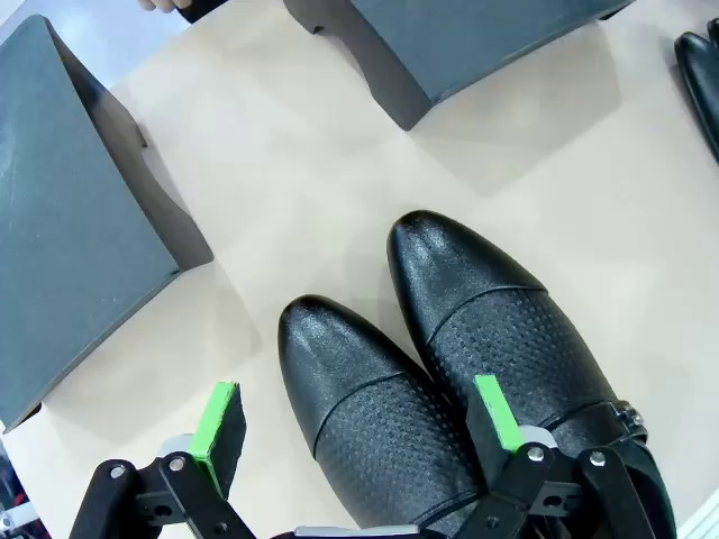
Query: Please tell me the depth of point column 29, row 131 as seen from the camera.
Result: 19.1cm.
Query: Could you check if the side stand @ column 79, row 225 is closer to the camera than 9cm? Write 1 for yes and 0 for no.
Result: 0
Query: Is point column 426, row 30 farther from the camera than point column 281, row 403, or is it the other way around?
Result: Point column 281, row 403.
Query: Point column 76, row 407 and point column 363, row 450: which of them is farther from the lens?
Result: Point column 76, row 407.
